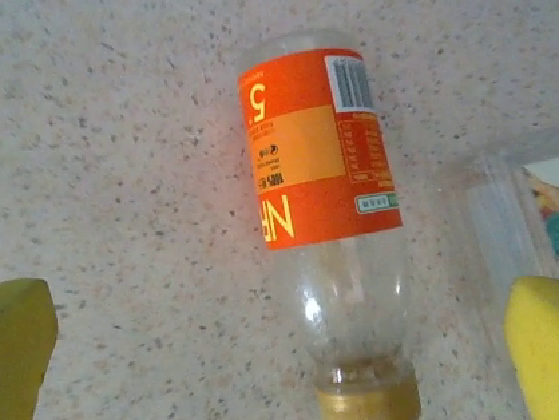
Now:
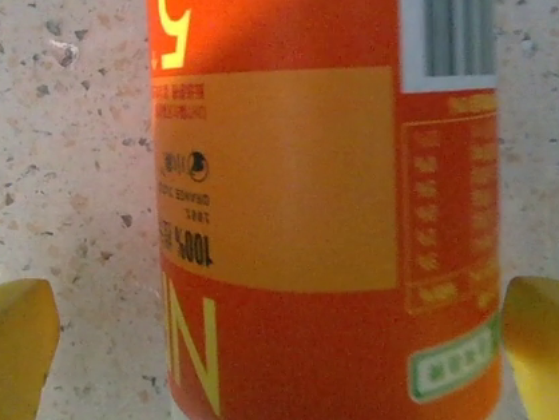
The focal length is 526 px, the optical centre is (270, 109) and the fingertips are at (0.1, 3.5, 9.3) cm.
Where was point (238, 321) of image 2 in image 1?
[295, 197]
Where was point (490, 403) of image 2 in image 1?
[394, 222]
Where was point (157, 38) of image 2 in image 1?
[251, 111]
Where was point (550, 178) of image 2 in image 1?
[434, 170]
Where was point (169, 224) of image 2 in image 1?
[264, 177]
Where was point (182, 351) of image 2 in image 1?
[275, 223]
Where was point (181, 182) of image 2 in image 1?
[267, 158]
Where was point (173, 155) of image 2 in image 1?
[263, 150]
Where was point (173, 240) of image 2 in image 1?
[266, 182]
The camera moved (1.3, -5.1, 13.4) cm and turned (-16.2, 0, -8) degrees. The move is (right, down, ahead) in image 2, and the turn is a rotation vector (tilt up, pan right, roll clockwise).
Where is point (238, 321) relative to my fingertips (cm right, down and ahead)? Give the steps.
Same point in image 1: (295, 197)
Lens distortion: small
Corrected for the turn = (295, 197) rotated by (16.2, 0, 8) degrees = (293, 50)
Disparity in y = 50 - 321 = -271 px
Pixels from centre = 50 - 109 = -59 px
Depth = (focal length * move down - pixels from centre * move ahead) / disparity = (526 * (-5.1) - (-59) * 13.4) / (-271) = (-2682.6 - (-790.6)) / (-271) = -1892 / (-271) = 7.0 cm
Right of the camera = (x - centre x) * depth / focal length = (238 - 270) * 7.0 / 526 = -0.4 cm
Down from the camera = (y - centre y) * depth / focal length = (321 - 109) * 7.0 / 526 = 2.8 cm
From the fingertips = (right, down, depth) - fingertips = (-0.4, 2.8, 7.0) - (0.1, 3.5, 9.3) = (-0.5, -0.7, -2.3) cm
Between the fingers? maybe
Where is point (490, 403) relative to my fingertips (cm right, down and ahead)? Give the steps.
Same point in image 1: (394, 222)
Lens distortion: small
Corrected for the turn = (394, 222) rotated by (16.2, 0, 8) degrees = (385, 88)
Disparity in y = 88 - 403 = -315 px
Pixels from centre = 88 - 109 = -21 px
Depth = (focal length * move down - pixels from centre * move ahead) / disparity = (526 * (-5.1) - (-21) * 13.4) / (-315) = (-2682.6 - (-281.4)) / (-315) = -2401.2 / (-315) = 7.6 cm
Right of the camera = (x - centre x) * depth / focal length = (490 - 270) * 7.6 / 526 = 3.2 cm
Down from the camera = (y - centre y) * depth / focal length = (403 - 109) * 7.6 / 526 = 4.2 cm
From the fingertips = (right, down, depth) - fingertips = (3.2, 4.2, 7.6) - (0.1, 3.5, 9.3) = (3.1, 0.7, -1.7) cm
Between the fingers? maybe
